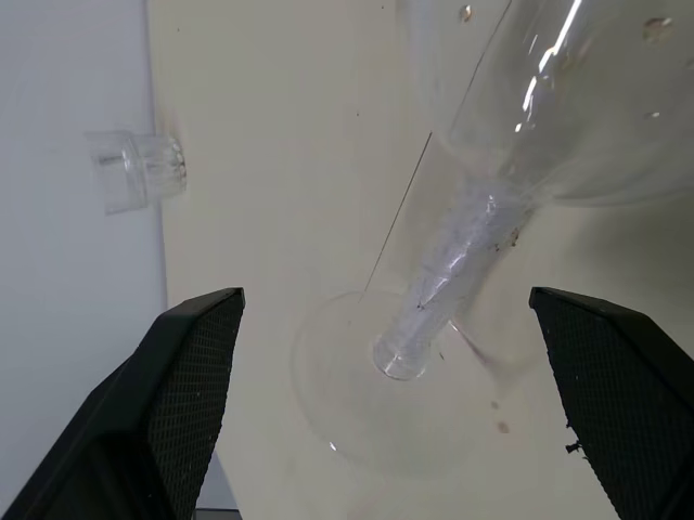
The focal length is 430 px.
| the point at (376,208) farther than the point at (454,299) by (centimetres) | 3.0 |
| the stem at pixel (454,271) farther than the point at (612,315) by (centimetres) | 8.7 |
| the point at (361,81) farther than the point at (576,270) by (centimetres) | 6.0 |
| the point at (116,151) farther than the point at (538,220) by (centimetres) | 28.8 |
